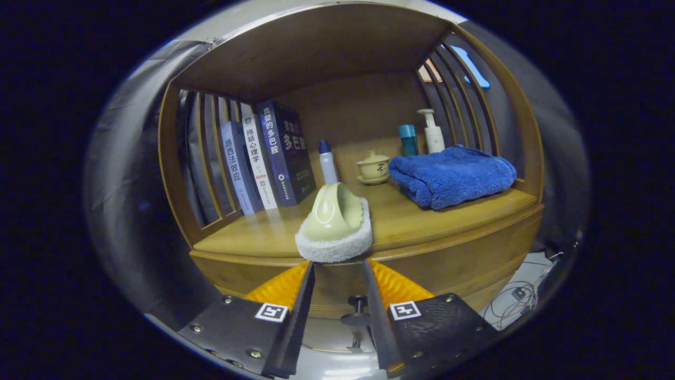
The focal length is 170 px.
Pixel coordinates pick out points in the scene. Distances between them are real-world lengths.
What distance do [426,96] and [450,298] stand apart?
0.538 meters

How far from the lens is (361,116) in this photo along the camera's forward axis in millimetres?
444

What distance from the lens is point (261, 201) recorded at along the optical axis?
1.272 feet

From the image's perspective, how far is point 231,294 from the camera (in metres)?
0.201

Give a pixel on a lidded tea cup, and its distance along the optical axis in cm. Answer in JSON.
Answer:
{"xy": [373, 167], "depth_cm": 36.7}

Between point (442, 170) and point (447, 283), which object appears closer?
point (447, 283)

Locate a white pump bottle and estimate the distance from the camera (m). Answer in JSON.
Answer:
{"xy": [433, 133], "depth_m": 0.353}

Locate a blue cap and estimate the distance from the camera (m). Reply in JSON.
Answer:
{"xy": [324, 147], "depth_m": 0.400}

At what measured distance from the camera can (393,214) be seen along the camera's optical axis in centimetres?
21.1

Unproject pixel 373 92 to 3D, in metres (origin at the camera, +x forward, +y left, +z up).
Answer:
(0.415, -0.092, 0.353)

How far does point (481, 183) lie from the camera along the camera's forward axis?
0.538 ft

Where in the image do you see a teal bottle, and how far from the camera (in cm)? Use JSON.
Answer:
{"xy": [407, 139], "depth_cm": 36.6}

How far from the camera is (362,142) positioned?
46.6cm

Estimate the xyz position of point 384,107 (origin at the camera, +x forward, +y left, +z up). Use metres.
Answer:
(0.427, -0.122, 0.295)

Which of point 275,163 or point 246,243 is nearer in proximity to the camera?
point 246,243

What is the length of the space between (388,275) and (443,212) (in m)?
0.121

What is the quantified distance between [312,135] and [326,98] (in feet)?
0.462

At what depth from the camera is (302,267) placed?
12.8cm

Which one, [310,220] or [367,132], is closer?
[310,220]

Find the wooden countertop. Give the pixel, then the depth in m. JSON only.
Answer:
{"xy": [422, 221], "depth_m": 0.174}

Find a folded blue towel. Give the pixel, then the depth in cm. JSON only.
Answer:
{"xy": [453, 177], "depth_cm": 17.6}

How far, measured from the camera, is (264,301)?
0.243 ft

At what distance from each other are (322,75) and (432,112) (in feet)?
1.068
